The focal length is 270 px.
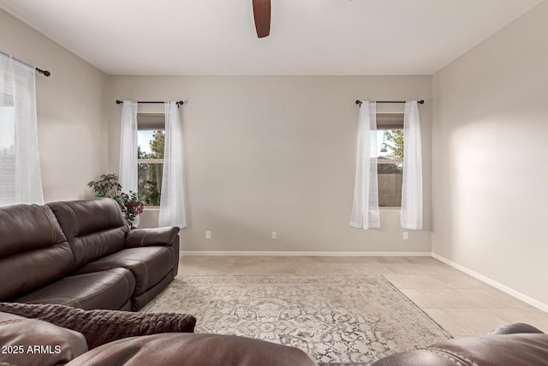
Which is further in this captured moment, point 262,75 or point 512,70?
point 262,75

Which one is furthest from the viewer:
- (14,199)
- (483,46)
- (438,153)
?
(438,153)

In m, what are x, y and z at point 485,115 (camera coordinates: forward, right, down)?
(3.33, 2.58, -0.82)

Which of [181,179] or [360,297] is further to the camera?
[181,179]

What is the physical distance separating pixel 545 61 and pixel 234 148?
12.4 ft

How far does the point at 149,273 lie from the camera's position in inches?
101

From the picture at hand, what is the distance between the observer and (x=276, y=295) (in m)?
2.87

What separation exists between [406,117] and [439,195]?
51.6 inches

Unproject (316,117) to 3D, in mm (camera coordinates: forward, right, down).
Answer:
(4445, 687, -1069)

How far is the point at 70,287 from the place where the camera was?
1925mm

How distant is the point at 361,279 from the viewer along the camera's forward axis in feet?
11.1

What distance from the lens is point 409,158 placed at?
4.34 m

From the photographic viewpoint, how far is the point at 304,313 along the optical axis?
2469 millimetres

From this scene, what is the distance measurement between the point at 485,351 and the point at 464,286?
3509 millimetres

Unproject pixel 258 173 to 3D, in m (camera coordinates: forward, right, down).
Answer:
(4.46, -0.26, -0.15)

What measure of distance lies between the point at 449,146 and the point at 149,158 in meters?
4.67

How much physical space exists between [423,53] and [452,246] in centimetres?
273

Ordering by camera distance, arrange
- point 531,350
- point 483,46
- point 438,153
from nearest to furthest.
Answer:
point 531,350 → point 483,46 → point 438,153

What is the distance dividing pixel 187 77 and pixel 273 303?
144 inches

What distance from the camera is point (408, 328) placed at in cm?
223

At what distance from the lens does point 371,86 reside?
175 inches

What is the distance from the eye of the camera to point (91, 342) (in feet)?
2.02

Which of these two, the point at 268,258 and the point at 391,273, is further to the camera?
the point at 268,258
